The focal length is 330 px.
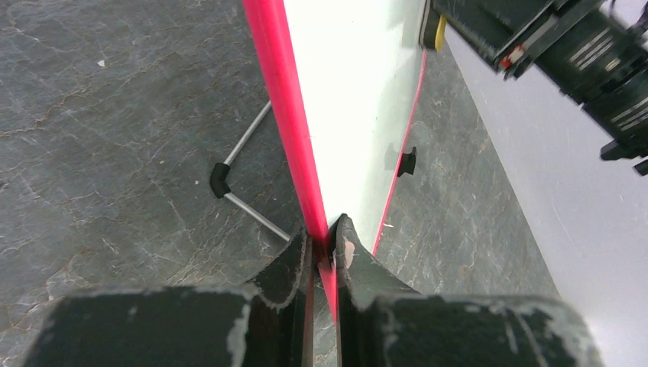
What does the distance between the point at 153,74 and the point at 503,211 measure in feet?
1.721

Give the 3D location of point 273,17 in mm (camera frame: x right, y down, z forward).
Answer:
(-11, -33, 64)

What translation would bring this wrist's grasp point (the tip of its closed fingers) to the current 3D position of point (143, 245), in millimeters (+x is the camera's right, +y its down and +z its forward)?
(-112, 18, 51)

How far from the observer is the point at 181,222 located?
0.218 meters

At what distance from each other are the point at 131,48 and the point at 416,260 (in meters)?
0.322

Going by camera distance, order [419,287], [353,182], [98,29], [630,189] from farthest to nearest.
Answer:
[630,189] → [419,287] → [98,29] → [353,182]

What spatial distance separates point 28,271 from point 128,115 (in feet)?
0.341

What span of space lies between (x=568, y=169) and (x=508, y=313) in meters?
0.654

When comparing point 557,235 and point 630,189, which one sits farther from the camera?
point 557,235

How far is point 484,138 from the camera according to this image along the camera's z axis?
0.570 metres

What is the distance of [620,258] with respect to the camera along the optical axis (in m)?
0.551

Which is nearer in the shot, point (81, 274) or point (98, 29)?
point (81, 274)

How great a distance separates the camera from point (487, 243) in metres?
0.473

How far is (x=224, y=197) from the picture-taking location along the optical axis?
242 millimetres

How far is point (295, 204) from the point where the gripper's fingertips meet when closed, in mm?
133

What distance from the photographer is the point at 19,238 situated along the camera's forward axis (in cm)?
16.7

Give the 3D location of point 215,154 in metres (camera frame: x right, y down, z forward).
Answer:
(-0.085, -0.022, 0.247)

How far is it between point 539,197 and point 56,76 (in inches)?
26.97

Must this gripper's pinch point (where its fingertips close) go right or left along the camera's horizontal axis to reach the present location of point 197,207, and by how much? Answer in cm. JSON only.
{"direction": "left", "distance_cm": 8.9}

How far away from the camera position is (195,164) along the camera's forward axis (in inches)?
9.22

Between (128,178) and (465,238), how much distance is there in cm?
39.4

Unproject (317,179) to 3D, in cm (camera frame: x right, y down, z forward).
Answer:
(-0.4, -0.2, 10.2)

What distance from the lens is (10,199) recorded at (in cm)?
16.8

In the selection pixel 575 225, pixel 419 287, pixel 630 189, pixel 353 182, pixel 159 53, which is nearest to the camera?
pixel 353 182

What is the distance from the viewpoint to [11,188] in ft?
0.557

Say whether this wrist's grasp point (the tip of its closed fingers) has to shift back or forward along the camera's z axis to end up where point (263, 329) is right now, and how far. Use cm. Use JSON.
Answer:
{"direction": "back", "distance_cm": 10.7}

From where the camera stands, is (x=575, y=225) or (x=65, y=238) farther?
(x=575, y=225)
